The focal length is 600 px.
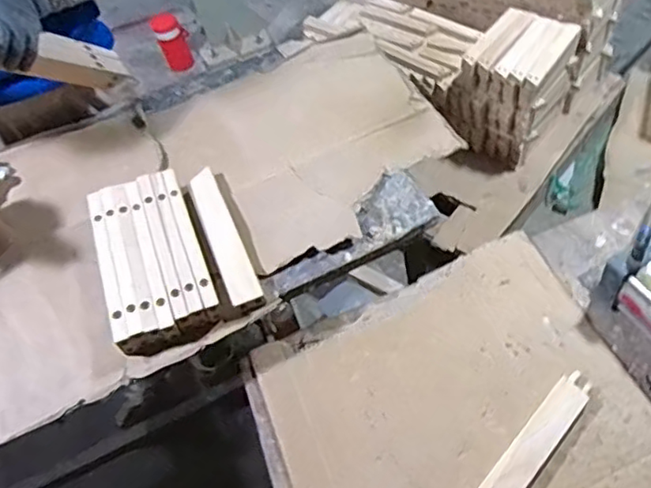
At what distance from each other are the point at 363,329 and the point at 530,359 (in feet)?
0.825

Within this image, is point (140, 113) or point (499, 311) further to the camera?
point (140, 113)

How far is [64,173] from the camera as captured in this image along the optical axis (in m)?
1.178

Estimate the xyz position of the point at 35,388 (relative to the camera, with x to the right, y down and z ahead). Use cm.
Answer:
(-40.2, 20.3, 89.7)

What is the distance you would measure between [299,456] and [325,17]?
1.723 m

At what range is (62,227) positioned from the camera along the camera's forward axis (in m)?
1.058

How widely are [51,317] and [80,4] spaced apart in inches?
21.77

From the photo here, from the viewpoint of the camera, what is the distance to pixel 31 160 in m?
1.203

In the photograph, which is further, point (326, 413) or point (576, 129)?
point (576, 129)

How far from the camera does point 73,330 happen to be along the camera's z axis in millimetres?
929

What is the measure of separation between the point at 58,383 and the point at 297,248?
0.380 metres

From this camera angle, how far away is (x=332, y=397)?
2.833 feet

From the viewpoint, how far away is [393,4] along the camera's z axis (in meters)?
2.064

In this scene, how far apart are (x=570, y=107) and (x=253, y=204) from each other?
139.0 centimetres

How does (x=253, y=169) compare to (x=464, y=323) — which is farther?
(x=253, y=169)

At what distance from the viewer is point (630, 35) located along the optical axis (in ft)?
7.448

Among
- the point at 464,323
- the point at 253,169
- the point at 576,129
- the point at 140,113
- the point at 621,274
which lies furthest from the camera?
the point at 576,129

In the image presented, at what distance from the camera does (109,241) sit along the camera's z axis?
3.196 ft

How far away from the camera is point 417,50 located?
192.8 centimetres

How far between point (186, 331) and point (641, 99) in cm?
183.2

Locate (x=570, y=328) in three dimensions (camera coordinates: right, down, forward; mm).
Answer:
(366, 126, 857)

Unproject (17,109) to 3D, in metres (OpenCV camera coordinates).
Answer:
(-0.574, -0.254, 1.214)

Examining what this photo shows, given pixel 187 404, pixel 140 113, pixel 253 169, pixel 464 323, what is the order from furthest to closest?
1. pixel 187 404
2. pixel 140 113
3. pixel 253 169
4. pixel 464 323
